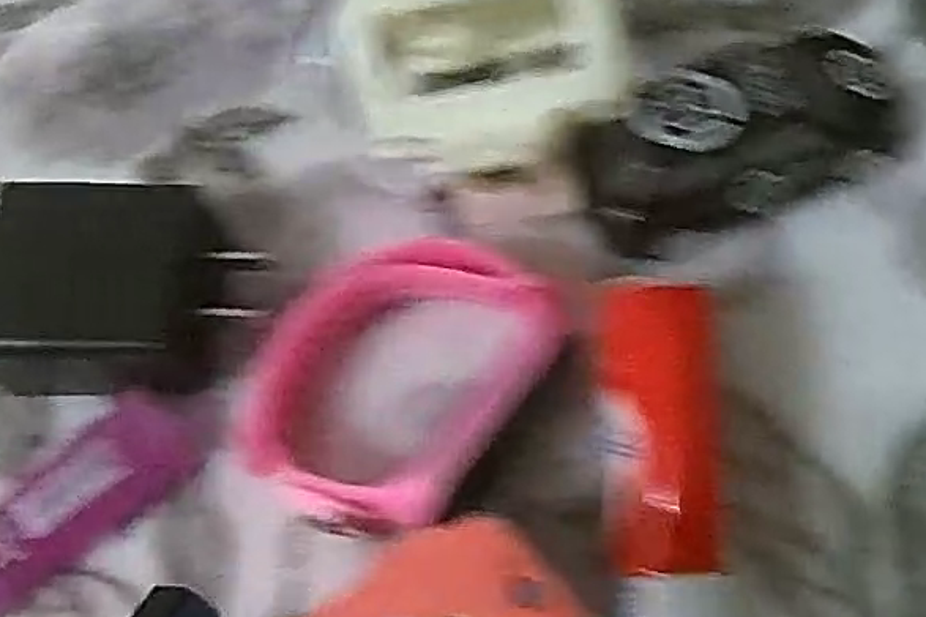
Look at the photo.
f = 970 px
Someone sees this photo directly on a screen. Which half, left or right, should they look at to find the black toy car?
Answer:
right
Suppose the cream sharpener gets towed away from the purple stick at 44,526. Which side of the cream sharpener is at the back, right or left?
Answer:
left
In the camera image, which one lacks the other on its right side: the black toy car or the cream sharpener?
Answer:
the black toy car
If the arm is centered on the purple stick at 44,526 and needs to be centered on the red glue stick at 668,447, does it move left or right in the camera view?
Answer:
right
